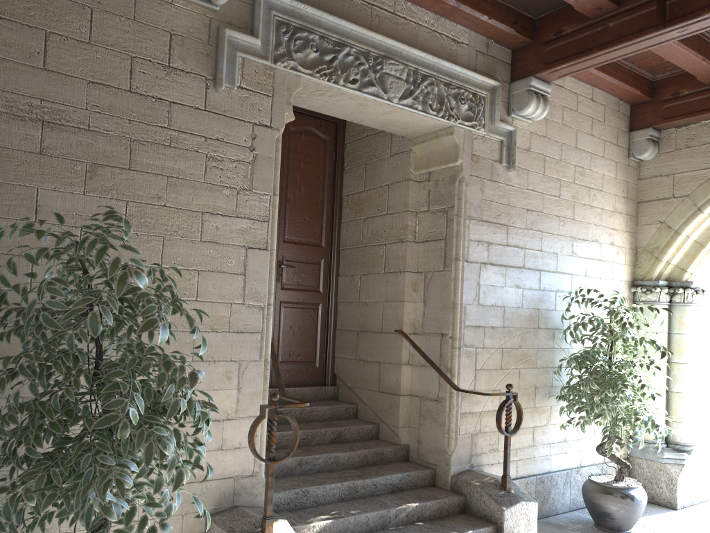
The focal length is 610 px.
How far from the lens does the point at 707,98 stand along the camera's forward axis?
14.8 feet

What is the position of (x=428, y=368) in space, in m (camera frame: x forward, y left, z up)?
(3.95, -0.48, -0.47)

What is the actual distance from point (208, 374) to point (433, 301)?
5.47ft

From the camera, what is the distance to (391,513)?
10.9 ft

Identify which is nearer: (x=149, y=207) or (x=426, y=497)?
(x=149, y=207)

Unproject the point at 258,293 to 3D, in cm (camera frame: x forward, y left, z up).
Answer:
(298, 47, 1)

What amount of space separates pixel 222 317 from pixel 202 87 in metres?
1.06

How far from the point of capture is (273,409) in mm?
2667

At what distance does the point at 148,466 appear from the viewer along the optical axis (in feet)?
5.81

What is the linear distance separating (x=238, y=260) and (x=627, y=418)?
103 inches

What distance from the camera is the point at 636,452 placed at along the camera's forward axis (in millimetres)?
4882

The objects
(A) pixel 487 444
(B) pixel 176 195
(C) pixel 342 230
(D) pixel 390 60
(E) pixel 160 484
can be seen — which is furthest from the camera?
(C) pixel 342 230

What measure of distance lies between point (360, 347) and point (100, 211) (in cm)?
228

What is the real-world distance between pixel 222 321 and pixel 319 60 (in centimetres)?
145

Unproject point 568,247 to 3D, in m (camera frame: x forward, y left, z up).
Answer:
(4.48, -1.55, 0.35)

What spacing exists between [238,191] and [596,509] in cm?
307

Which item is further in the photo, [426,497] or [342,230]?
[342,230]

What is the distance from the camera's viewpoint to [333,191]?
4.69 metres

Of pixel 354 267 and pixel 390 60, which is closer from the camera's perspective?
pixel 390 60

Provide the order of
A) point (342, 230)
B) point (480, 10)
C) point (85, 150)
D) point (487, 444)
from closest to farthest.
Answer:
point (85, 150) → point (480, 10) → point (487, 444) → point (342, 230)

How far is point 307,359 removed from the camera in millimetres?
4548

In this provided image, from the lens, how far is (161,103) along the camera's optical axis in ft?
8.85

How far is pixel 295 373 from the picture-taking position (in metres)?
4.48
